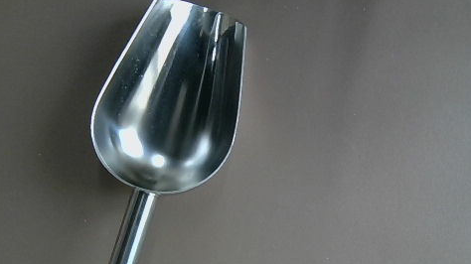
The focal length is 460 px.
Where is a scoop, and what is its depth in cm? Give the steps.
Location: (164, 118)
Edges: (91, 131), (195, 186)
Apparent size = sqrt((195 - 91)^2 + (186 - 131)^2) = 118 px
True size ≈ 7.8 cm
Distance from the camera = focal length * true size / apparent size = 460 * 7.8 / 118 = 30.4 cm
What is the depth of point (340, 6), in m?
0.347
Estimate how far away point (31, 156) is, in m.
0.351
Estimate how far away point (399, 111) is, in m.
0.352
